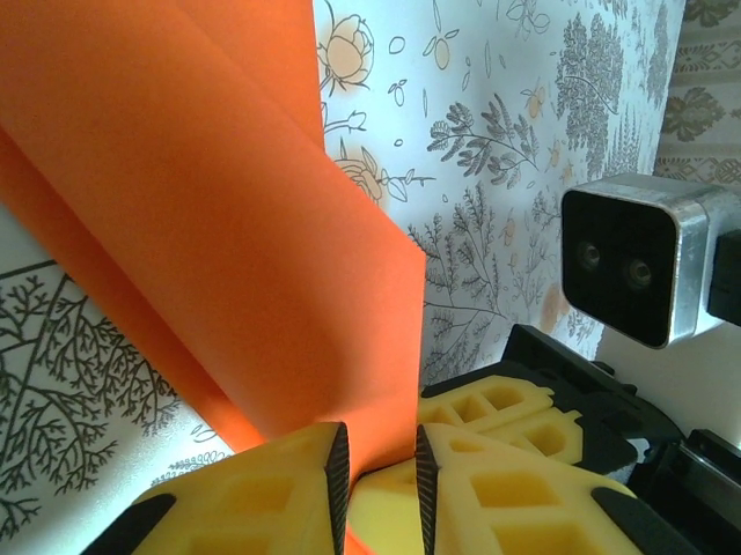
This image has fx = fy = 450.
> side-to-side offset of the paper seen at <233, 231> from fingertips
2.7 cm to the left
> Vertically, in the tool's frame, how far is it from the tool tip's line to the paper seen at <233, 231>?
4.4 cm up
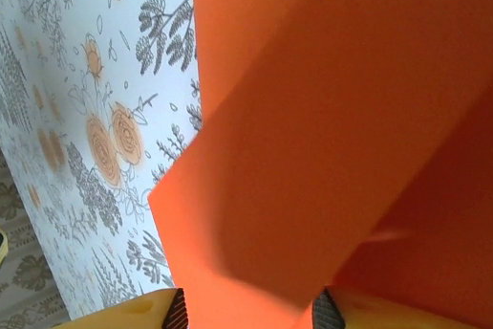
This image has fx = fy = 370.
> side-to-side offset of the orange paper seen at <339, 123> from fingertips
1.7 cm to the right
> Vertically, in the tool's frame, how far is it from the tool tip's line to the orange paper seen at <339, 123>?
4.8 cm up
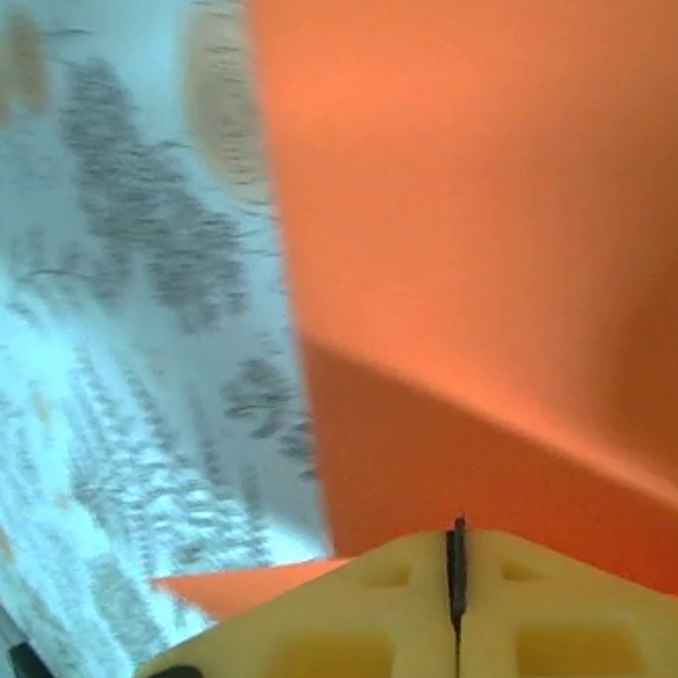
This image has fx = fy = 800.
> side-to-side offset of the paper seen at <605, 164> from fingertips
1.8 cm to the right
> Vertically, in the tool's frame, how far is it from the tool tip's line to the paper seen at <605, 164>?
4.2 cm up
